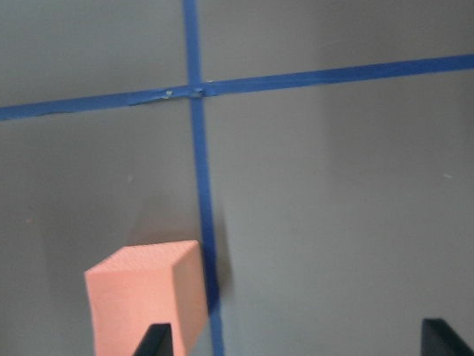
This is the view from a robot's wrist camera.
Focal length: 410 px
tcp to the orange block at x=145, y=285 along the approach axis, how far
0.093 m
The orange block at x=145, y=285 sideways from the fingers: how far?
Left 0.087 m
